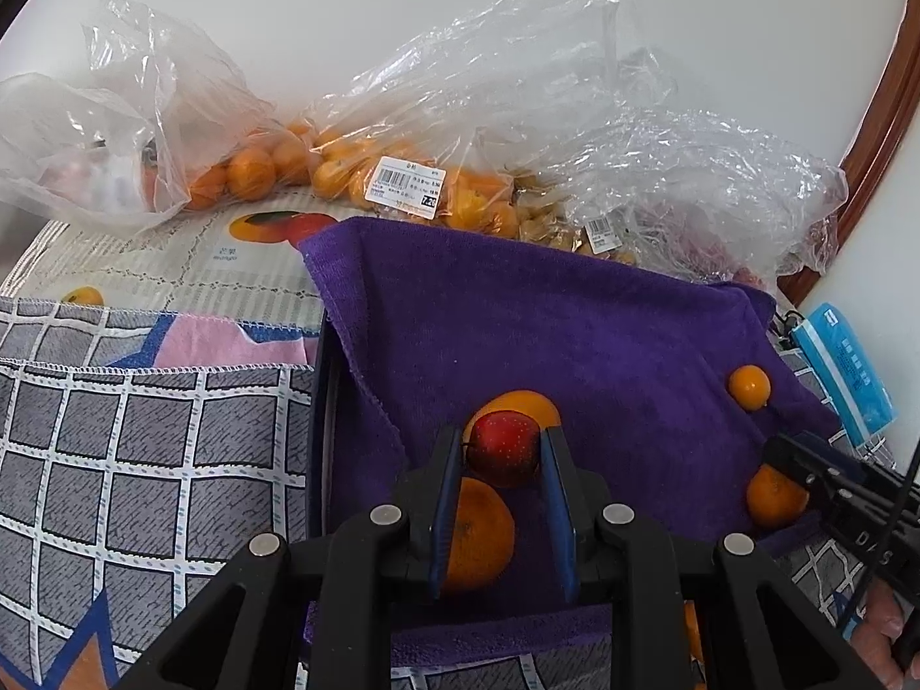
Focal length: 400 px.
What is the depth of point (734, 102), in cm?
35.5
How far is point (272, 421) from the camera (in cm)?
14.4
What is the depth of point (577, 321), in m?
0.259
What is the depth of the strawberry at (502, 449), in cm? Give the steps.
Physical size: about 2.4 cm
Opposite edges: (501, 487), (504, 410)
Size in the image = sqrt((504 - 501)^2 + (487 - 410)^2) = 77 px
Distance = focal length * physical size / size in the image = 400 * 2.4 / 77 = 12.5 cm
